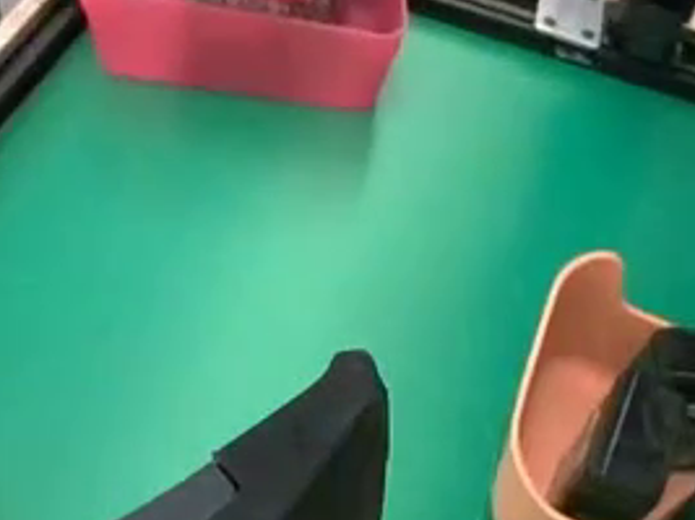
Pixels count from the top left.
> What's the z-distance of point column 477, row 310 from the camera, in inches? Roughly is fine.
Roughly 18 inches
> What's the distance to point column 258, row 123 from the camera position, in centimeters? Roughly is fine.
Roughly 53 centimeters
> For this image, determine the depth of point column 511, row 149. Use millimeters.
Roughly 558 millimeters
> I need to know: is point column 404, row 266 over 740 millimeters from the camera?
No
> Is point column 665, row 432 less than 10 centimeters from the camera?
No
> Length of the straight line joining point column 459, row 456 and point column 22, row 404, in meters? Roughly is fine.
Roughly 0.20 meters
